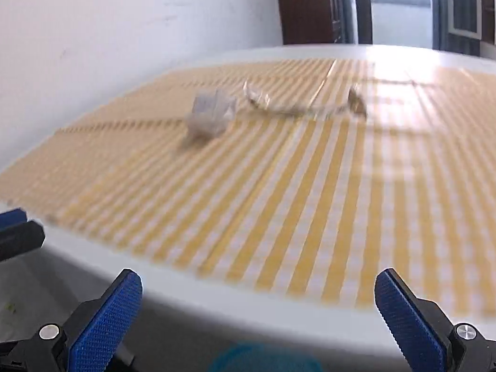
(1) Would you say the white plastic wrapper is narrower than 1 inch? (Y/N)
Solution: N
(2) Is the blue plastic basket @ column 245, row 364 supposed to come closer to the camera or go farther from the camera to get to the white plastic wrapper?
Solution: Closer
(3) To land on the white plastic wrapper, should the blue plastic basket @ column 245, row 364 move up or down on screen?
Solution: Up
